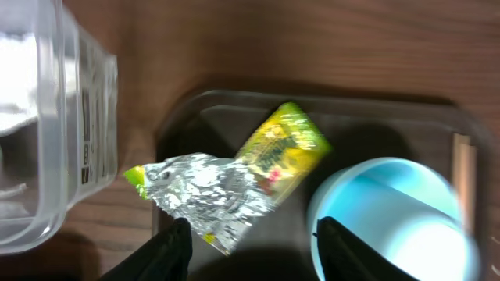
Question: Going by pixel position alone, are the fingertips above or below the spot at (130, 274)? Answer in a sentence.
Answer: The fingertips appear above the spot at (130, 274) in the 2D image.

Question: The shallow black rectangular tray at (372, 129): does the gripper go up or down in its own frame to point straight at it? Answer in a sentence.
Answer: Move the gripper down.

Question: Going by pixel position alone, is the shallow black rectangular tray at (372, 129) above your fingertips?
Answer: Yes.

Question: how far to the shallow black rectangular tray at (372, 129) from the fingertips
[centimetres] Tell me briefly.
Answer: 18.2 cm.

